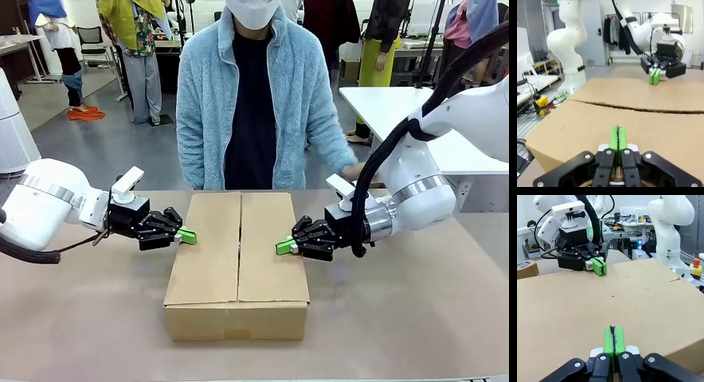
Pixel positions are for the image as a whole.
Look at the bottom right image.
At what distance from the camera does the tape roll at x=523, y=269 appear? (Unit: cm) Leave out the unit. 52.9
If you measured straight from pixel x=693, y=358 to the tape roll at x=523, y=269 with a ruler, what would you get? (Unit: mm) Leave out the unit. 561
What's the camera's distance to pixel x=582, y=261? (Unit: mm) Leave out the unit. 329
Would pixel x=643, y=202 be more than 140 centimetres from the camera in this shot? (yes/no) Yes
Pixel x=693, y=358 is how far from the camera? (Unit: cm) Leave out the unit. 17.8
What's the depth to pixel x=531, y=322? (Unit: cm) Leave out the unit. 19.6
